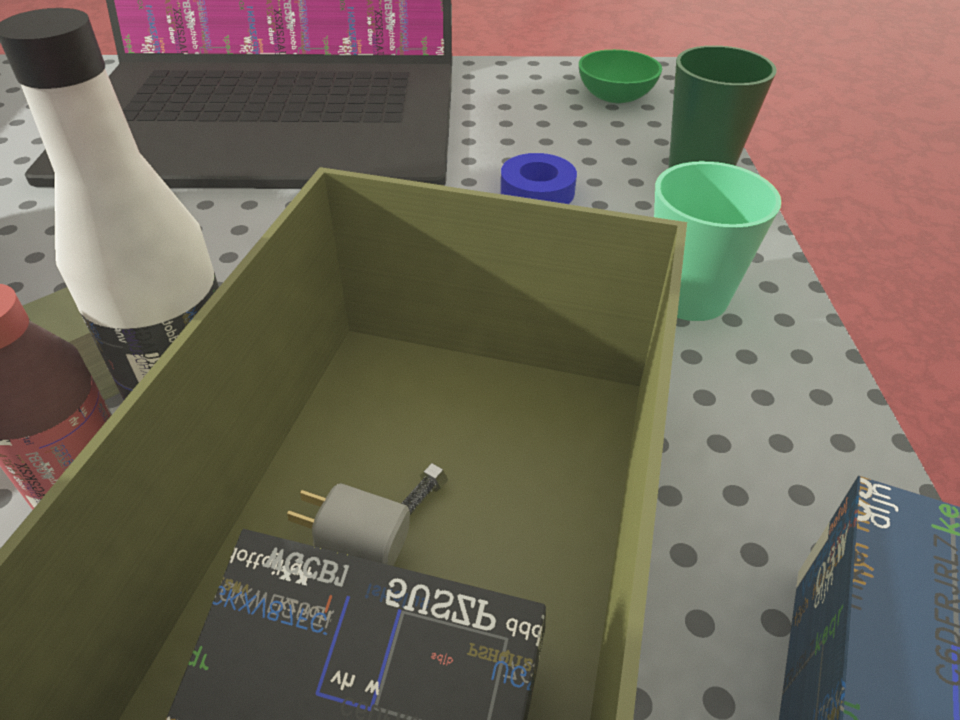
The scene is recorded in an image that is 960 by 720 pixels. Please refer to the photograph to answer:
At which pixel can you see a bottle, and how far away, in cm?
(107, 199), 28.3 cm

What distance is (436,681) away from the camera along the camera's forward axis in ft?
0.804

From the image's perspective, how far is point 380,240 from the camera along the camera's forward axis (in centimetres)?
41.9

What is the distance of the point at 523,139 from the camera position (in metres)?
0.675

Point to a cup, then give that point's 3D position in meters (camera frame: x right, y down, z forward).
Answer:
(715, 243), at (0.142, -0.070, 0.438)

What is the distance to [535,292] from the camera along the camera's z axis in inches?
16.37

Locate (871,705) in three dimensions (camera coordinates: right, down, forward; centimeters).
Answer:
(12.7, 11.2, 23.6)

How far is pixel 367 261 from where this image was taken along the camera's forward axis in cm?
43.3

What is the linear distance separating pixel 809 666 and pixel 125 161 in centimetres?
33.4

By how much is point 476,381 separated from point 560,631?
16.4 centimetres

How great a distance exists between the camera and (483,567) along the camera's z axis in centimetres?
35.6

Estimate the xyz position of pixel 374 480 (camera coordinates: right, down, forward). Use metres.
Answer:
(-0.057, 0.065, 0.393)

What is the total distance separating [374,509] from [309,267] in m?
0.145

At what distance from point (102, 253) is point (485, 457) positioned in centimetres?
21.5

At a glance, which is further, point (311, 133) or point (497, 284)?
point (311, 133)

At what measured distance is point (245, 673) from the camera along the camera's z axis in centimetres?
25.1

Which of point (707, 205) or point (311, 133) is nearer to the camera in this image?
point (707, 205)

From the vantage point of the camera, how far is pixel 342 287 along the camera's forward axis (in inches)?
17.84
